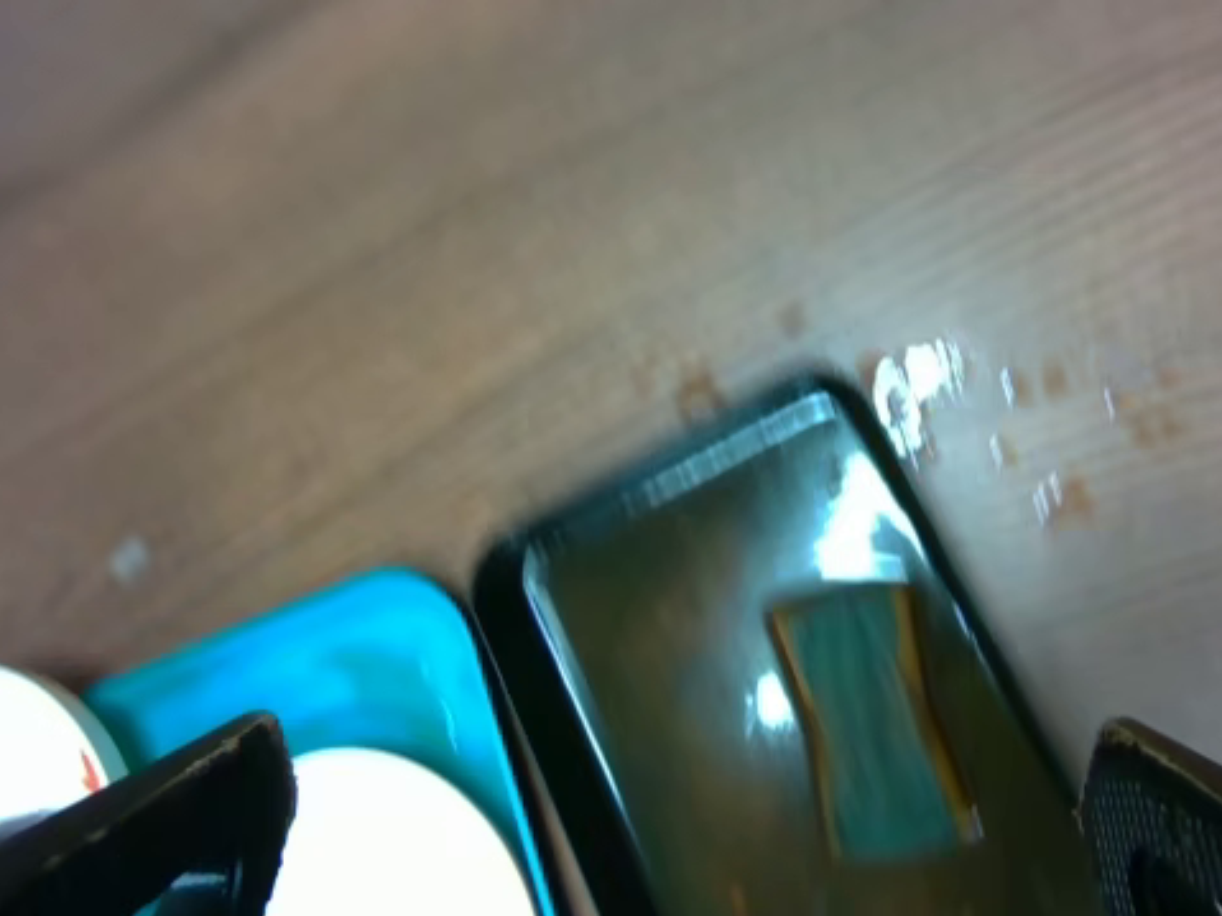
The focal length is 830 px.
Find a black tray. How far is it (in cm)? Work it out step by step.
Position in the image: (631, 588)
Opposite edges: (572, 838), (980, 627)
Size in the image = sqrt((980 - 572)^2 + (838 - 627)^2) = 459 px
Actual size ≈ 19.9 cm
Distance from the camera = focal length * actual size / size in the image = 830 * 19.9 / 459 = 36.0 cm
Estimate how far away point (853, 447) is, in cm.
34.9
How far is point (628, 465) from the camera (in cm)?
38.1
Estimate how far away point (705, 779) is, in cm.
35.2
